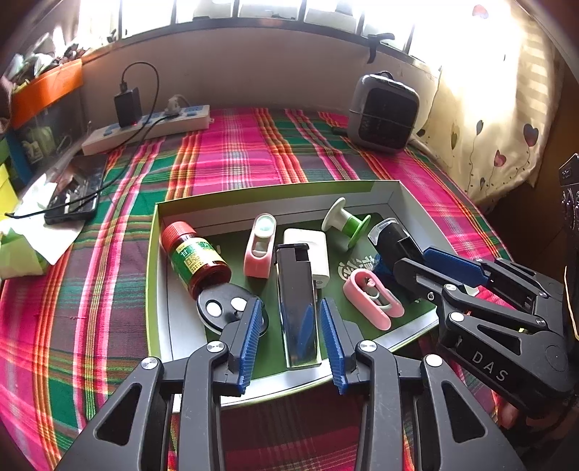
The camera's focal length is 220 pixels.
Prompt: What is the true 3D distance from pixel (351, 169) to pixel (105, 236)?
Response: 308 mm

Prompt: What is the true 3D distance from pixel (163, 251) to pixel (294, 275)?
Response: 103 mm

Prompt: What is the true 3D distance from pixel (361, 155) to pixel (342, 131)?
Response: 82 mm

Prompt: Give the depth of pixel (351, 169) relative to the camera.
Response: 286 mm

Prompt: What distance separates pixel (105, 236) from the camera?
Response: 163 mm

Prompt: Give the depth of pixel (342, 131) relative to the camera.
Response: 365 mm

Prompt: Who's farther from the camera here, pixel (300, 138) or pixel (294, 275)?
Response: pixel (300, 138)

